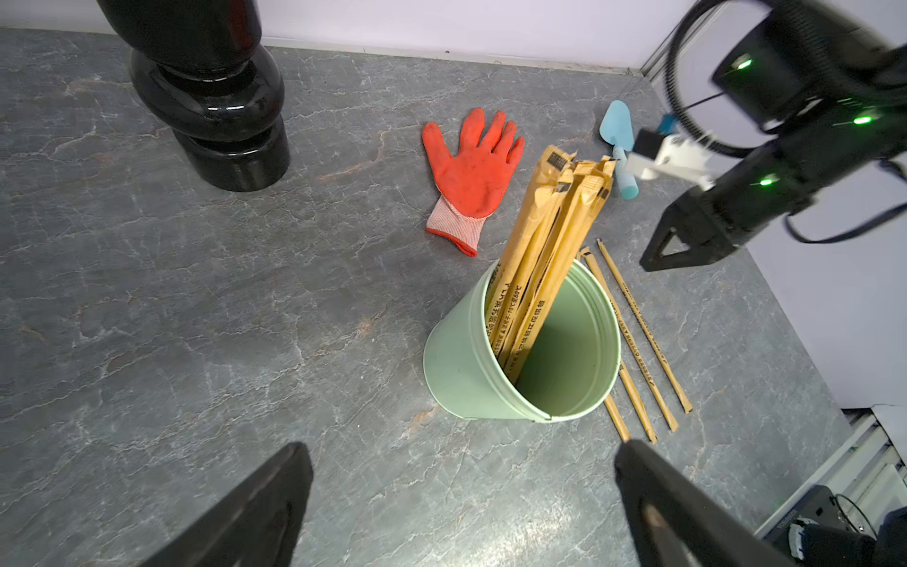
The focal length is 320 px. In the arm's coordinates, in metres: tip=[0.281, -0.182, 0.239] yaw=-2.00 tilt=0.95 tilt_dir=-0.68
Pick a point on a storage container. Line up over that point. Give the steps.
Storage container: at (466, 363)
Going straight down, the gripper lands at: (376, 446)
Offset right in the image ≈ 0.039 m
Offset up in the image ≈ 0.047 m
Image right, in the arm's axes = (cos(yaw), sin(yaw)) = (cos(-2.00), sin(-2.00)) = (-0.416, -0.909)
Image up, in the arm's axes = (-sin(yaw), cos(yaw)) = (0.909, -0.416)
Move = offset right × image right + offset up × image up = 0.039 × (-0.416, -0.909) + 0.047 × (0.909, -0.416) = (0.026, -0.055) m
New position = tip + move = (0.281, -0.182) + (0.026, -0.055) = (0.307, -0.237) m
Length of the move = √(0.026² + (-0.055)²) = 0.061 m
Lined up to begin with (within 0.02 m)? 0.061 ≥ 0.02, so no
